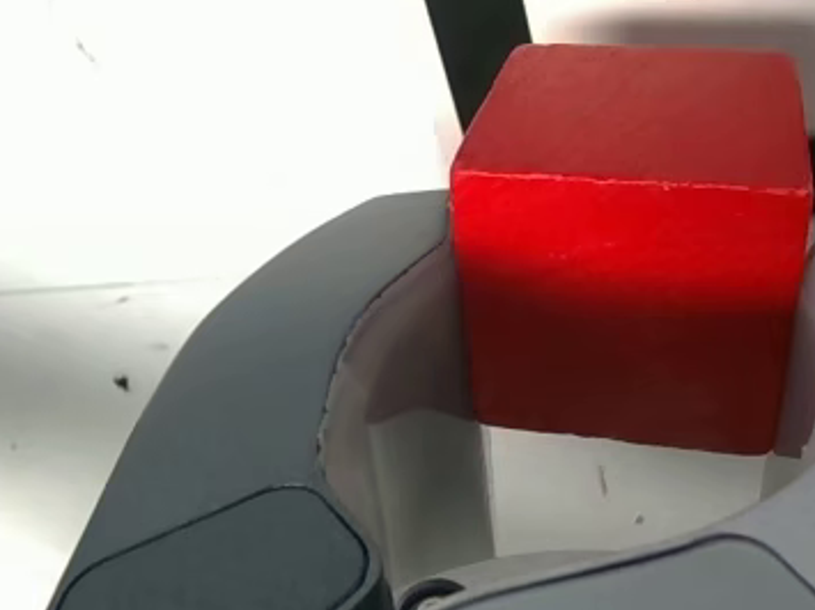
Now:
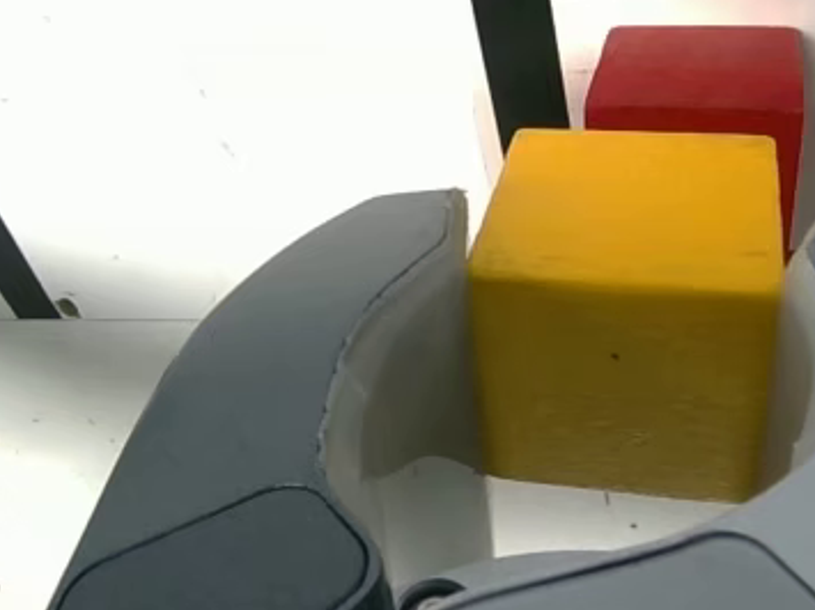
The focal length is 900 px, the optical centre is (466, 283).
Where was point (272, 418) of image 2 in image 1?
on the gripper
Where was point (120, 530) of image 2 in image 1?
on the gripper
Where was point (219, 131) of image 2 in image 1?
[68, 32]
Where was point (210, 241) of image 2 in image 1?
[81, 184]
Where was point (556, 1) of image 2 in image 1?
out of view
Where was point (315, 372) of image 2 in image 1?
on the gripper
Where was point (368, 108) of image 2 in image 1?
out of view
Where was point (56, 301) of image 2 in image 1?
out of view
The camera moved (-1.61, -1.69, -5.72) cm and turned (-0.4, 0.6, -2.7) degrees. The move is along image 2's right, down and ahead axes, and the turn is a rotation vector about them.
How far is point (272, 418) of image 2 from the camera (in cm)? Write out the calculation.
Same point in image 1: it moves with the camera, so can't triangulate
Depth by eye ≈ 8.2 cm
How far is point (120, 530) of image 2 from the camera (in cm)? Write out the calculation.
Same point in image 1: it moves with the camera, so can't triangulate
Depth by eye ≈ 7.4 cm
